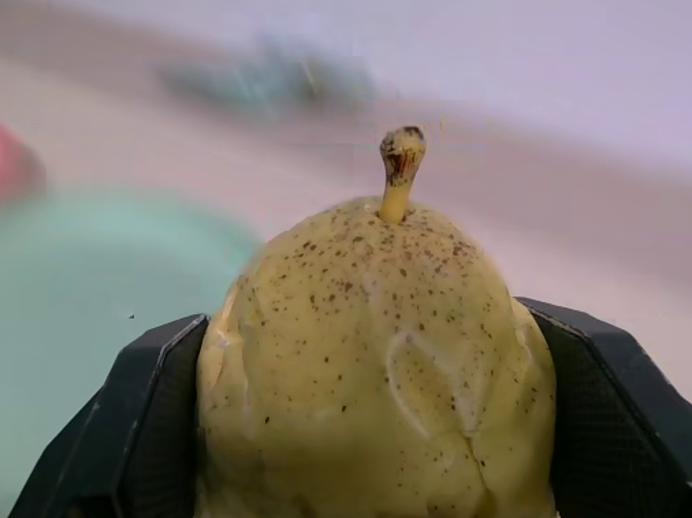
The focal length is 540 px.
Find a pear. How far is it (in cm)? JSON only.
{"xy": [378, 375], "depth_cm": 6.8}
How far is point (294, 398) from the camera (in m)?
0.070
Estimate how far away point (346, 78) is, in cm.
53.3
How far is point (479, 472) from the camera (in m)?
0.068
